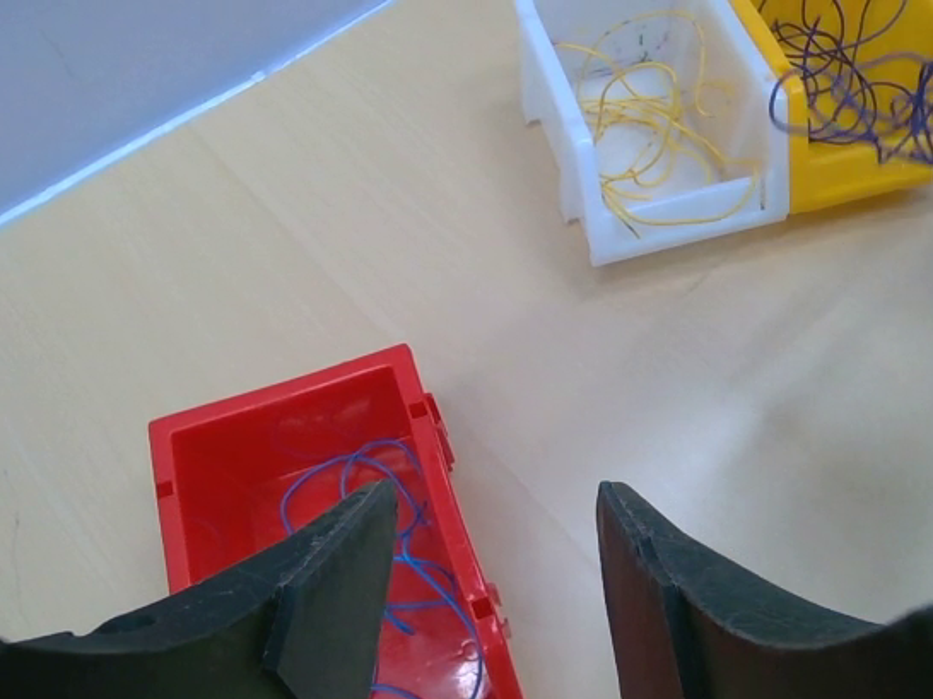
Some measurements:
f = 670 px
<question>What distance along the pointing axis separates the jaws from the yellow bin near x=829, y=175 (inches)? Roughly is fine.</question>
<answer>Approx. 10 in.</answer>
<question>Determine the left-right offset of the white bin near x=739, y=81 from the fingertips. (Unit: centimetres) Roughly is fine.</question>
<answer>13 cm right, approximately.</answer>
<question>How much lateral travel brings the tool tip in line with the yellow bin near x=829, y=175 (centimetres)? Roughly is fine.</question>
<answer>I'd say 18 cm right.</answer>
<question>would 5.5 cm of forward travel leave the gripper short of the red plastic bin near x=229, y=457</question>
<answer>yes</answer>
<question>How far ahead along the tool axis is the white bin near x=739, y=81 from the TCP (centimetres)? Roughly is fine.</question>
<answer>I'd say 31 cm.</answer>
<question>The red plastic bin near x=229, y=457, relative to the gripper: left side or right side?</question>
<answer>My answer: left.</answer>
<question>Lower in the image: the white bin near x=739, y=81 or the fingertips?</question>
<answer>In the image, the fingertips appear lower than the white bin near x=739, y=81.</answer>
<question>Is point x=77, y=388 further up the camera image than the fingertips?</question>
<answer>Yes.</answer>
